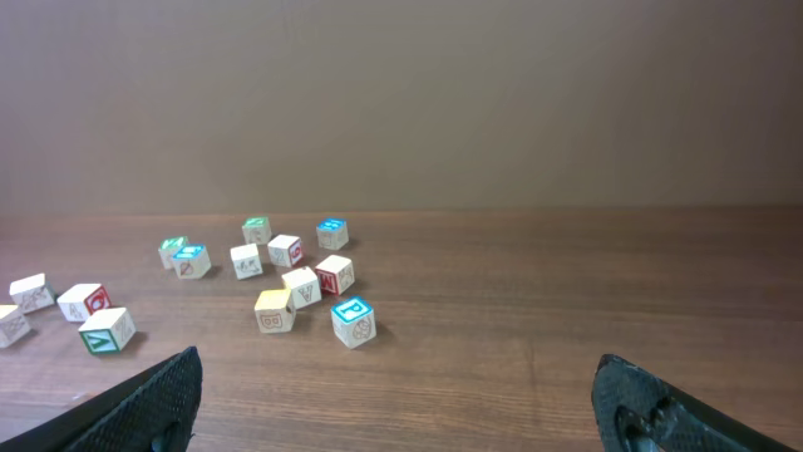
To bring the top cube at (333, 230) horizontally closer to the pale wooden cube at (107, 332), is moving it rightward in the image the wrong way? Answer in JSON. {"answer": "yes"}
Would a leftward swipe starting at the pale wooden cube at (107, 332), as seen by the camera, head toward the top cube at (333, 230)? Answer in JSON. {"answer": "no"}
